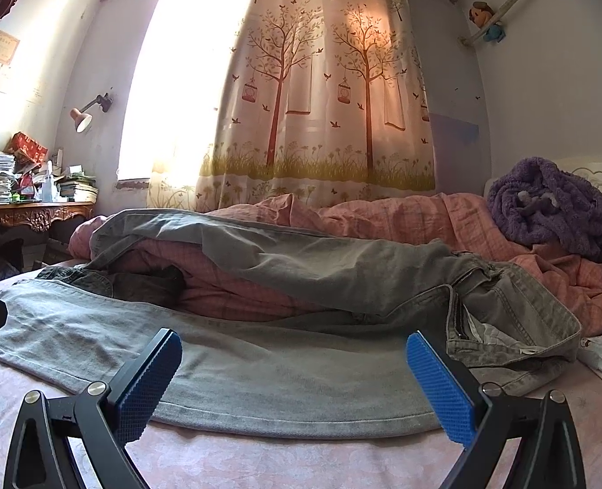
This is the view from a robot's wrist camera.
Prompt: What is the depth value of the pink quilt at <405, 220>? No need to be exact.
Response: 71 centimeters.

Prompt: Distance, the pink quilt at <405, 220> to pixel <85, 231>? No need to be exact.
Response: 96 centimeters.

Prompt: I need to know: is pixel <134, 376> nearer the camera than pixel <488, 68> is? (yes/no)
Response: Yes.

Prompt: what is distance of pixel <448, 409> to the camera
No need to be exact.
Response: 7 centimeters.

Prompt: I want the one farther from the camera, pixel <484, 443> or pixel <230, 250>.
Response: Pixel <230, 250>.

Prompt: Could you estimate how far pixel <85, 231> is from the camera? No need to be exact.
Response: 64 centimeters.

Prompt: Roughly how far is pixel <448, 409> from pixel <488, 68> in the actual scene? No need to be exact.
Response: 212 centimeters.

